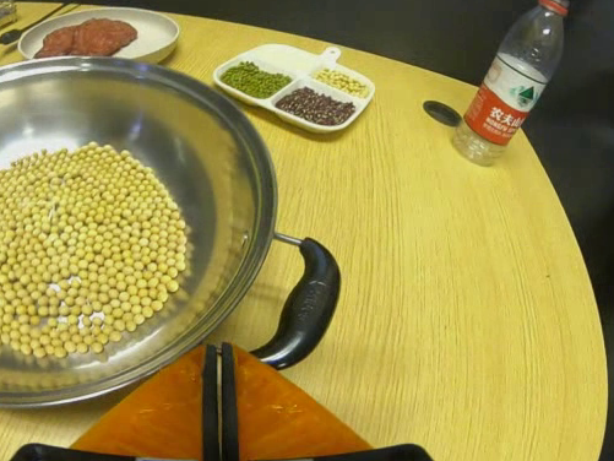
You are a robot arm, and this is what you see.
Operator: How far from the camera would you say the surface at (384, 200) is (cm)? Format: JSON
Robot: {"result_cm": 35}
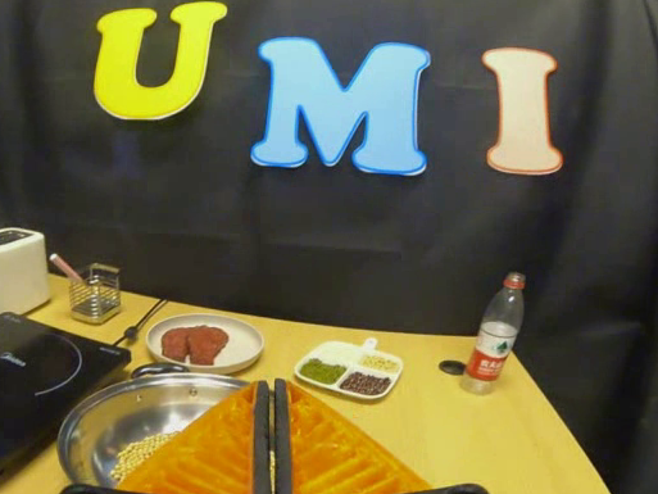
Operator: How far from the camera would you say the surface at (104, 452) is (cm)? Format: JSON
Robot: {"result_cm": 35}
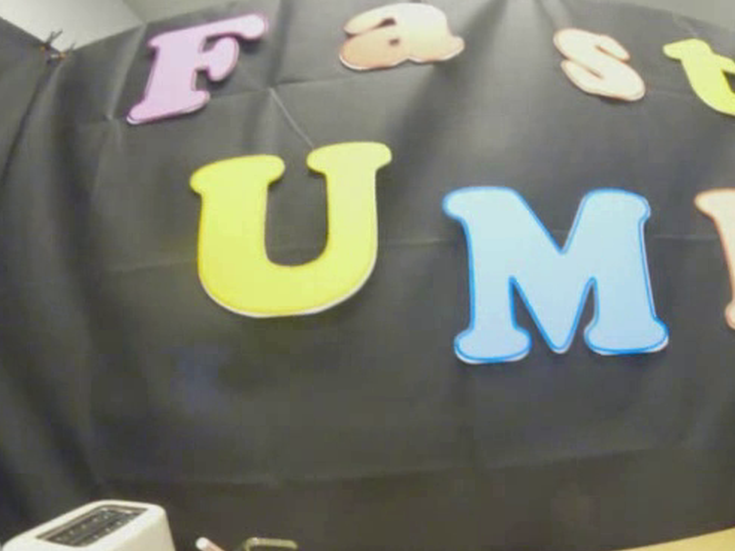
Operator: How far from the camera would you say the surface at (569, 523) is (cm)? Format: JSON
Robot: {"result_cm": 66}
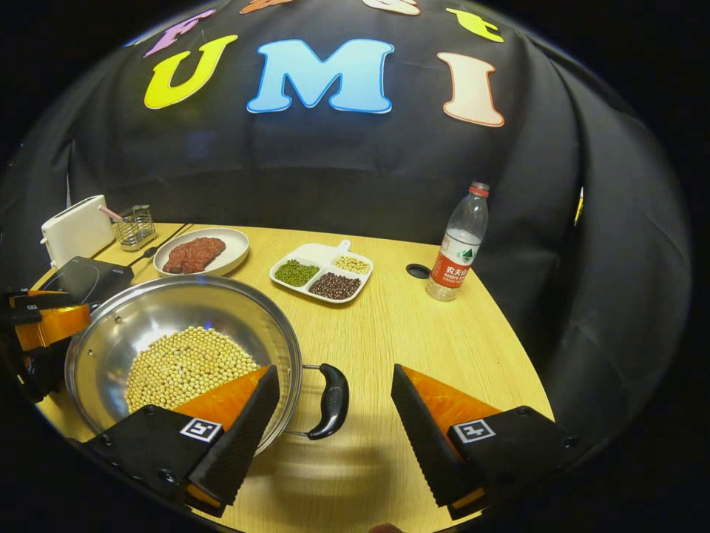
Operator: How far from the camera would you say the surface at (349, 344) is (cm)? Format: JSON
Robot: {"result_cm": 31}
